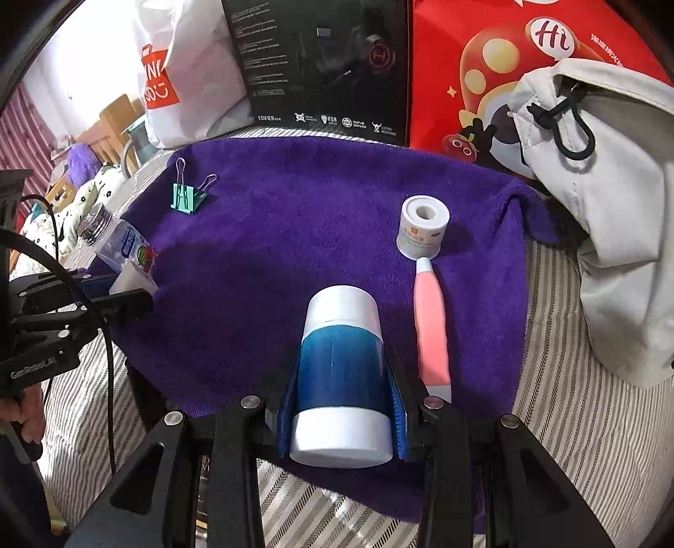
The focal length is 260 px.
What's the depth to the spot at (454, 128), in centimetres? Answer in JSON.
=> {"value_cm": 17.2}
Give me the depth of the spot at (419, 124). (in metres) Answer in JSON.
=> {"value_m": 0.195}
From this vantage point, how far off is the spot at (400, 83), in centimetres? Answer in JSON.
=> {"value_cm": 17.5}
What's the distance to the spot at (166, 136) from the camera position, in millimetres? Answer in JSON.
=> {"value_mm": 283}
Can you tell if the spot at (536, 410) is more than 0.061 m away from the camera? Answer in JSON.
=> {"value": true}
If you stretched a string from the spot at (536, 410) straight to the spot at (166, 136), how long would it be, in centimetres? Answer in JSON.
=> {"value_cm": 52.2}
